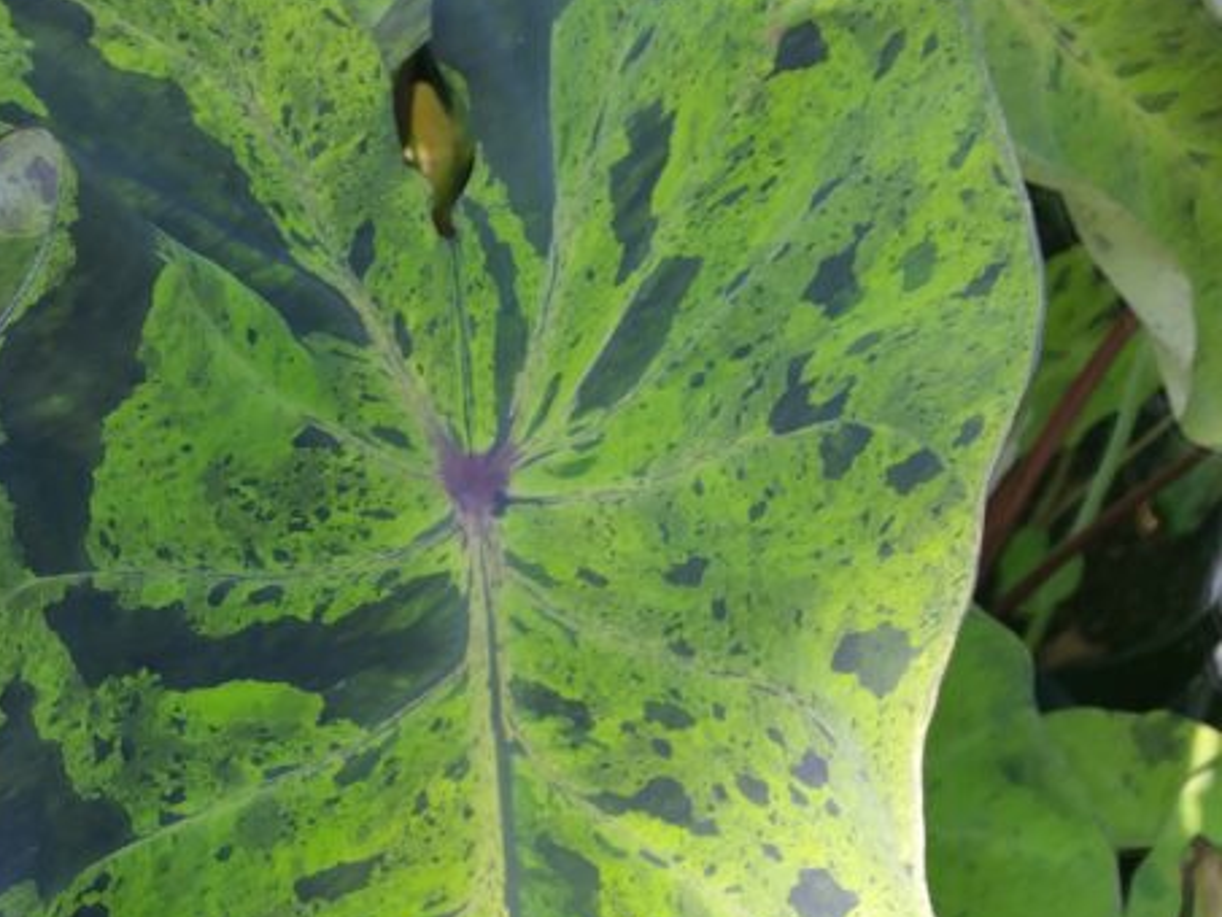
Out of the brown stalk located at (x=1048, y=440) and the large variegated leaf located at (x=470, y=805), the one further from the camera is the brown stalk.
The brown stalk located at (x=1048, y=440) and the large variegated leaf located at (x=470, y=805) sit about 289 millimetres from each other.
